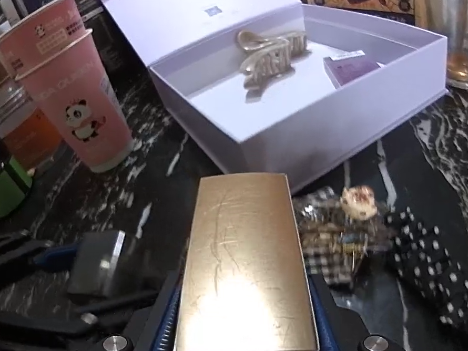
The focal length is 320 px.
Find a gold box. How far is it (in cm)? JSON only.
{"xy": [245, 323], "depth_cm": 9.0}
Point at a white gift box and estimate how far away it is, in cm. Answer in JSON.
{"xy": [180, 1], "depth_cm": 38.4}
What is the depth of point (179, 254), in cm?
21.6
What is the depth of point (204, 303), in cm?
9.6
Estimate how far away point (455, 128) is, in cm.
22.6
